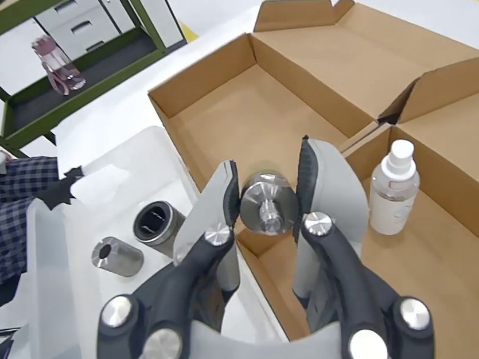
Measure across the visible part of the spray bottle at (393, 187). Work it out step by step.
True span ~ 3.9 cm
Endpoints: (371, 185), (418, 190)
Span in the image = sqrt((418 - 371)**2 + (190 - 185)**2) = 47 px
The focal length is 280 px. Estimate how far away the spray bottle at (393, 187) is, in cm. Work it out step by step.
Distance from the camera = focal length * true span / span in the image = 280 * 3.9 / 47 = 23.2 cm
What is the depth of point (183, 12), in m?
2.375
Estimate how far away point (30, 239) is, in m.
0.308
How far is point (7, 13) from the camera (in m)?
0.723
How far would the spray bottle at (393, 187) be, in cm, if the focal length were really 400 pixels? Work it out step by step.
Distance from the camera = focal length * true span / span in the image = 400 * 3.9 / 47 = 33.2 cm
